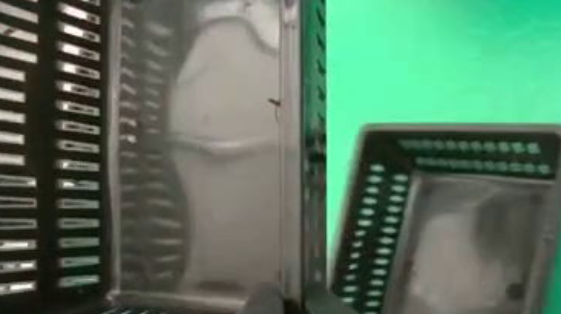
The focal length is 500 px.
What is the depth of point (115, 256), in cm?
19.5
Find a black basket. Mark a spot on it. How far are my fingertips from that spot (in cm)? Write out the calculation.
Where the fingertips would meet: pixel (287, 304), depth: about 10.9 cm
Black basket: pixel (459, 190), depth: about 31.0 cm
Ahead = object depth - fingertip depth = 31.0 - 10.9 = 20.1 cm
Right of the fingertips: about 12.6 cm
Down from the fingertips: about -3.6 cm
Straight-line distance = sqrt(ahead^2 + right^2 + down^2) = sqrt(20.1^2 + 12.6^2 + (-3.6)^2) = 24.0 cm
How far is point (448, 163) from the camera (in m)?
0.30
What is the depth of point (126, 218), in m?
0.20
